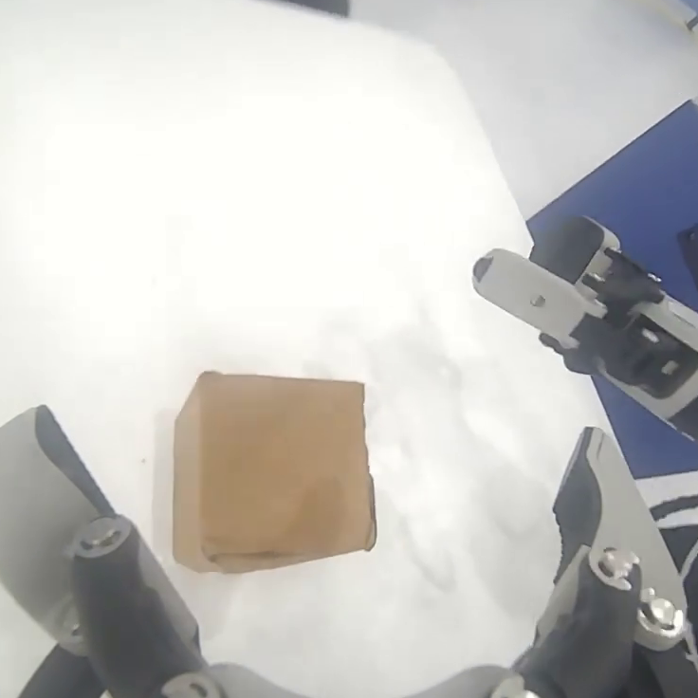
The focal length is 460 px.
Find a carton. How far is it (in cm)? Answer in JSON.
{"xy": [274, 471], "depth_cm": 19.4}
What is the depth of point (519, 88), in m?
2.022
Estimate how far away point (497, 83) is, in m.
1.934
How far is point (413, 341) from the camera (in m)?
0.373
